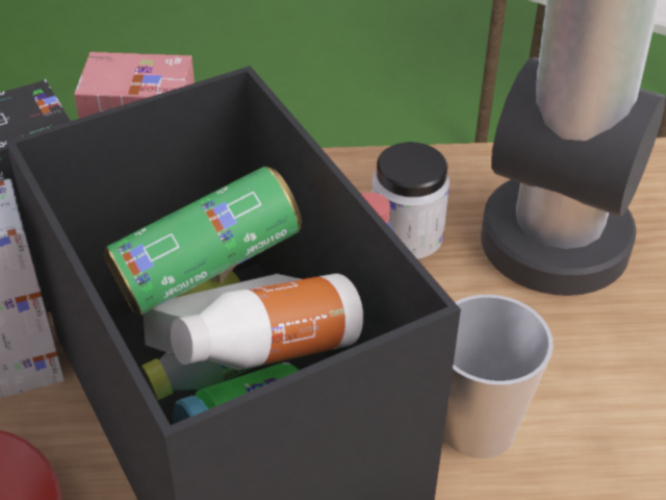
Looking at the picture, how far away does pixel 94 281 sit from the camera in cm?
91.0

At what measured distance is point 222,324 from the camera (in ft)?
2.236

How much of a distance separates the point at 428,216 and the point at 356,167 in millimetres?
162

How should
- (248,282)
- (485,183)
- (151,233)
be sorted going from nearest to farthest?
(151,233) < (248,282) < (485,183)

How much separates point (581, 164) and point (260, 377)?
1.045 ft

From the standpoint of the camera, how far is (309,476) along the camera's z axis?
0.704 meters

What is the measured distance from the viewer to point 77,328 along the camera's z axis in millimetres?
785

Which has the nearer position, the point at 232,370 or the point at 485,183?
the point at 232,370

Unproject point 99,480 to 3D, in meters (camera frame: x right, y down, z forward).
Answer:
(-0.183, 0.180, 0.833)

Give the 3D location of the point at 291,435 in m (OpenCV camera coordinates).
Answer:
(-0.026, 0.115, 0.662)

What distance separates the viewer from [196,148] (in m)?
0.873

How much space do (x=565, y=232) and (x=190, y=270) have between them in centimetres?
38.3

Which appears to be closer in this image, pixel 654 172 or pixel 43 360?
pixel 43 360

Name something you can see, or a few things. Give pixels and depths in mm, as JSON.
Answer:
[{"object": "jar", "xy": [414, 194], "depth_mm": 948}, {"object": "cup", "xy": [493, 354], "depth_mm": 858}, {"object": "can", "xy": [203, 240], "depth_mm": 728}]

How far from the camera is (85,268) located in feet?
2.936

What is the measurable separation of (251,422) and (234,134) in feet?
1.059

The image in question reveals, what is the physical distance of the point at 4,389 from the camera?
2.896 feet

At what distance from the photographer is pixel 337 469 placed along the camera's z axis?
0.717m
